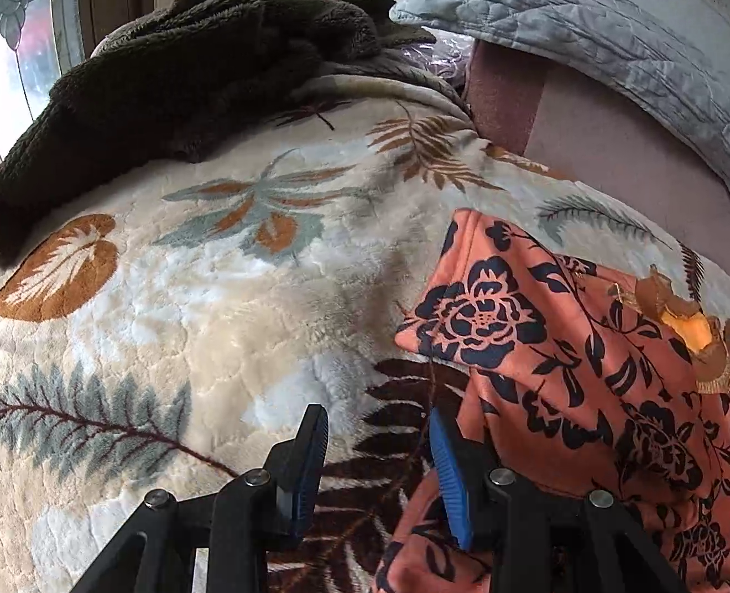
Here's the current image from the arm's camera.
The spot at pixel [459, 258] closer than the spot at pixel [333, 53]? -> yes
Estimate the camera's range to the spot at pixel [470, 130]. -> That's 405 millimeters.
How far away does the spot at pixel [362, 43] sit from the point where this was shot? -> Estimated at 370 millimeters.
